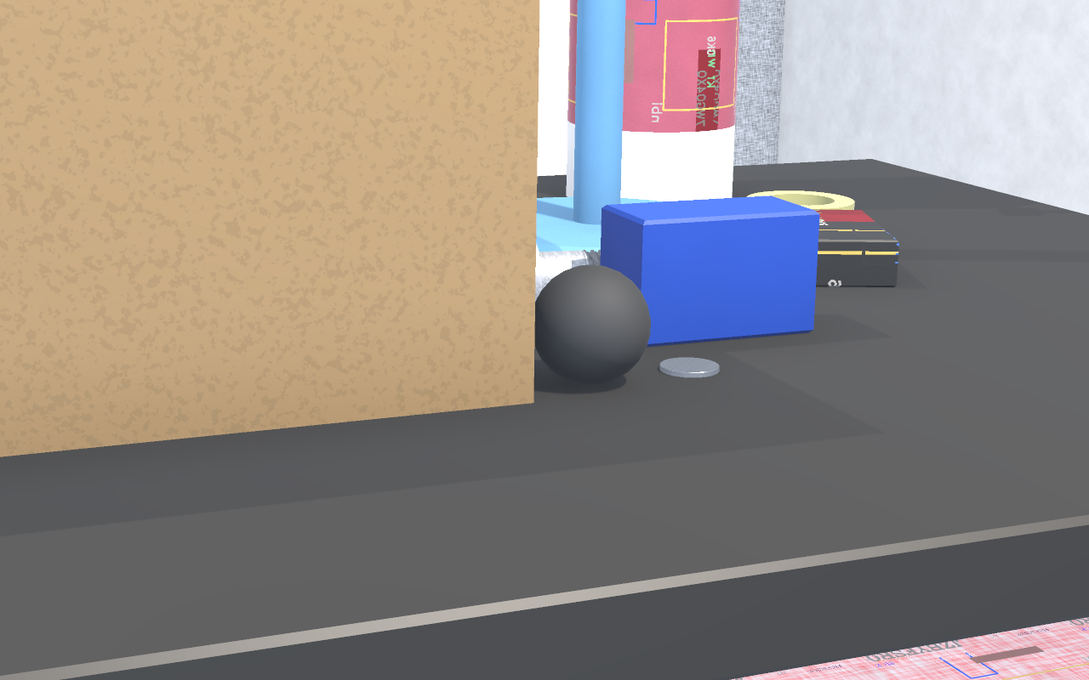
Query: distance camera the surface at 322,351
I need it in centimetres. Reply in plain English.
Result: The camera sees the surface at 322,351 at a depth of 56.0 cm.
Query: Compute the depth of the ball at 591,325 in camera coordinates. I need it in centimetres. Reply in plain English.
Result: The camera sees the ball at 591,325 at a depth of 59.2 cm.
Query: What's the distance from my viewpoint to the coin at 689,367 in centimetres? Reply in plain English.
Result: The scene depth at the coin at 689,367 is 63.0 cm.
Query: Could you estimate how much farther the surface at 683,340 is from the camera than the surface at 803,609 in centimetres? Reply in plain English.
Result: From the viewpoint, the surface at 683,340 is farther than the surface at 803,609 by approximately 20.6 cm.
